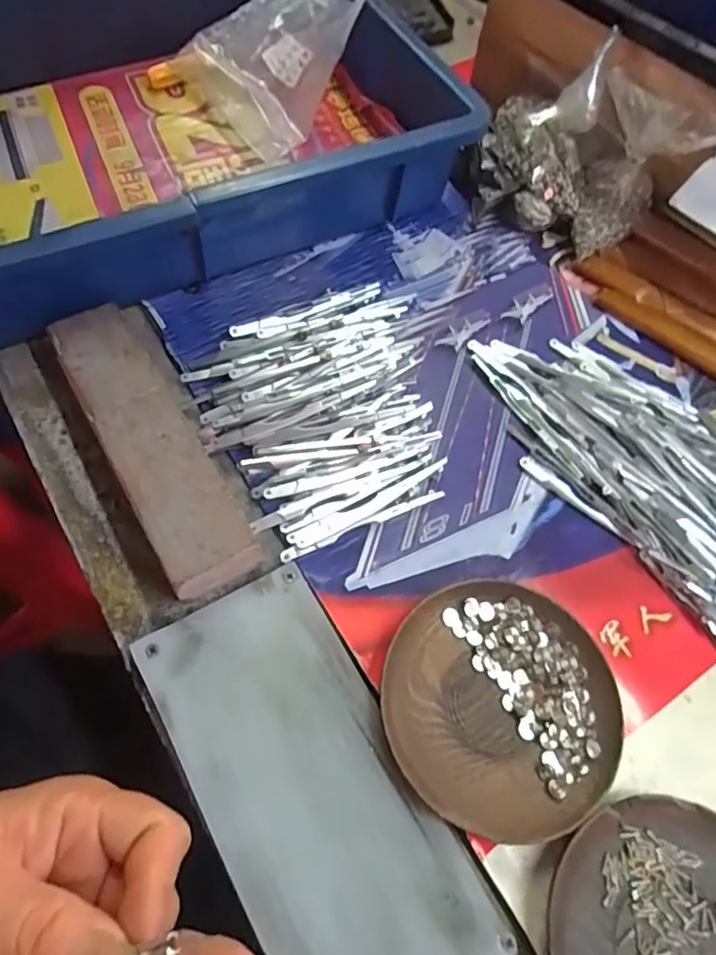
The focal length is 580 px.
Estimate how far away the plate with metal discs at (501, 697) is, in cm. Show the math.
Opposite edges: (501, 581), (501, 845)
Real span ≈ 13.2 cm
Span in pixels = 845 − 581 = 264 px
Distance = focal length × real span ÷ span in pixels = 580 × 13.2 ÷ 264 = 29.0 cm
